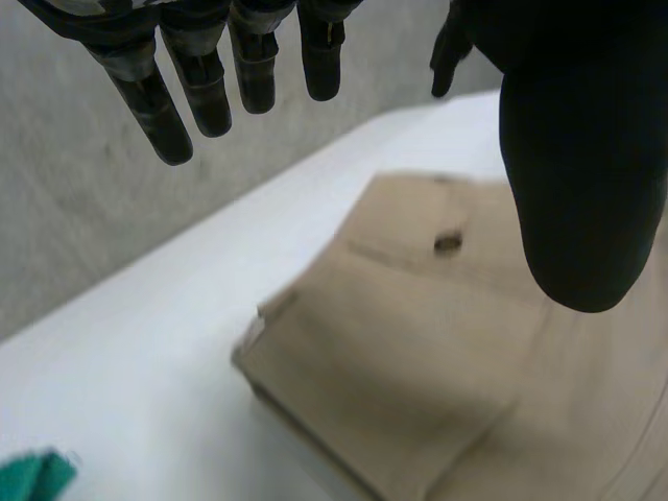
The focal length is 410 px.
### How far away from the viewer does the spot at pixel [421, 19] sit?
96.0 centimetres

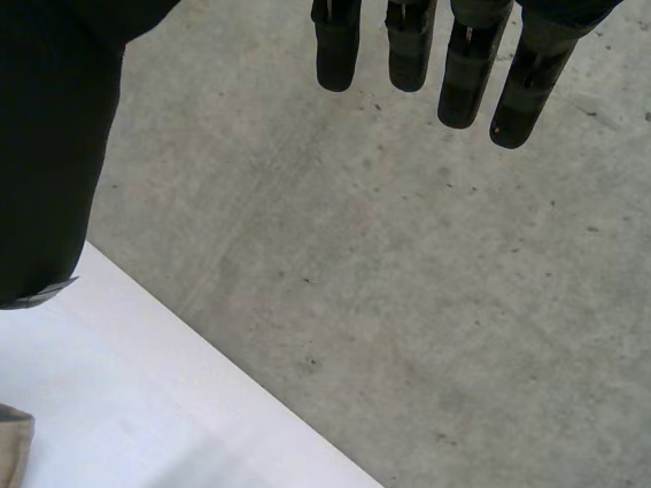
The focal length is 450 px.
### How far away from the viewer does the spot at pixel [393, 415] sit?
62.7 centimetres

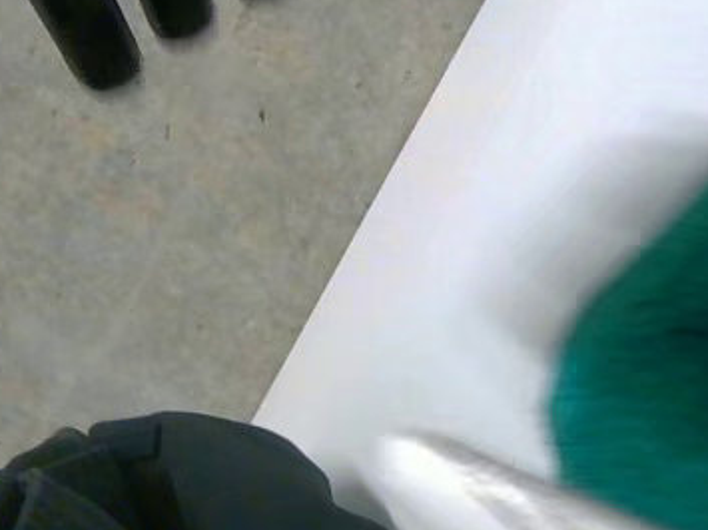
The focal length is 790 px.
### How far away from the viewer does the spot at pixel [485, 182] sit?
40.0 centimetres

